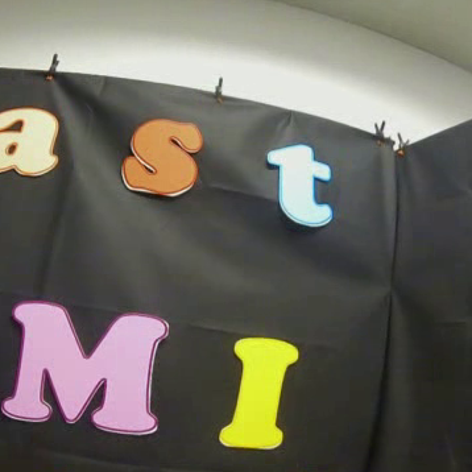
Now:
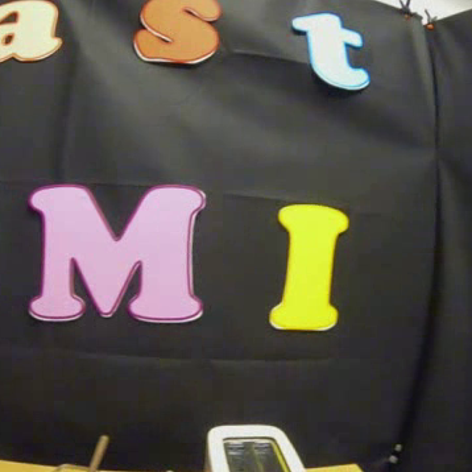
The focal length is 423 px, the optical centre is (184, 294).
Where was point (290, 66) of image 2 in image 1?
[260, 202]
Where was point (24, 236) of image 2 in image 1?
[4, 343]
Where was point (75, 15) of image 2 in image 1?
[74, 131]
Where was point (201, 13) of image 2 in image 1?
[184, 144]
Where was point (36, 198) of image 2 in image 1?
[18, 310]
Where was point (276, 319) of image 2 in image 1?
[225, 437]
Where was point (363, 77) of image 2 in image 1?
[326, 213]
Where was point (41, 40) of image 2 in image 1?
[40, 155]
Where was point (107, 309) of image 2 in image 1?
[72, 416]
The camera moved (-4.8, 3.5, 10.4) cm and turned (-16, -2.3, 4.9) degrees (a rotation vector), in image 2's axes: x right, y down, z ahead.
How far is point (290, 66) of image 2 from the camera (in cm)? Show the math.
Match in image 1: (260, 202)
Lens distortion: too large to triangulate
Depth ≈ 86.9 cm
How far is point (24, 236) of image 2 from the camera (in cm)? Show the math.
Match in image 1: (4, 343)
Lens distortion: too large to triangulate
Depth ≈ 84.3 cm
